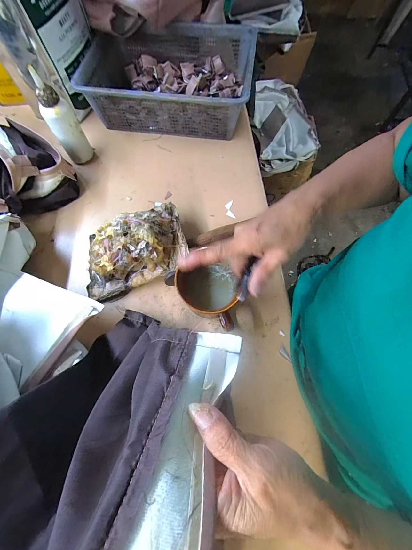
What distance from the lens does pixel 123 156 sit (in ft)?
1.521

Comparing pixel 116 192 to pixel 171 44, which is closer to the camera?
pixel 116 192

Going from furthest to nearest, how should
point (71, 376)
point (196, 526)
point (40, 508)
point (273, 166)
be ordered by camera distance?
point (273, 166)
point (71, 376)
point (40, 508)
point (196, 526)

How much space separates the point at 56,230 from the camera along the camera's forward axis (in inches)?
15.83

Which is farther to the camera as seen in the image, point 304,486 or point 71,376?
point 71,376

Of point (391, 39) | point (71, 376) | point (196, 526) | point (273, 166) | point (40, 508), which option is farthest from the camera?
point (391, 39)

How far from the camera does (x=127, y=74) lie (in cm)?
51.1

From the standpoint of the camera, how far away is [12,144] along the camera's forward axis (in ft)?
1.167

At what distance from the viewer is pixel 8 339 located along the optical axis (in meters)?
0.272

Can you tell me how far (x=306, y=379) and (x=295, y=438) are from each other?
7.4 centimetres

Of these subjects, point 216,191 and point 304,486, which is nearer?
point 304,486

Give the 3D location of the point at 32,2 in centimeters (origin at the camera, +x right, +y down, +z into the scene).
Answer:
(-25.5, -39.9, 34.7)

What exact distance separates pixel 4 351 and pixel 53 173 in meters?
0.271

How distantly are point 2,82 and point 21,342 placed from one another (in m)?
0.557

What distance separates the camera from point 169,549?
114 millimetres

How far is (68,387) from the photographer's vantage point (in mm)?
270

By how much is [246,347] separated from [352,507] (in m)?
0.184

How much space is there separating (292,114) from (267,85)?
0.556ft

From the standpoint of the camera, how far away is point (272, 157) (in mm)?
955

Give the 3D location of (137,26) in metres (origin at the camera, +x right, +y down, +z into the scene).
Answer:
(-0.133, -0.480, 0.457)

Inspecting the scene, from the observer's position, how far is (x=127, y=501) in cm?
12.1

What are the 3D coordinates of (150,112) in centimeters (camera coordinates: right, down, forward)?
(-10.2, -30.0, 43.6)

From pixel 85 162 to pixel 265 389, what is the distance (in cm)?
49.9
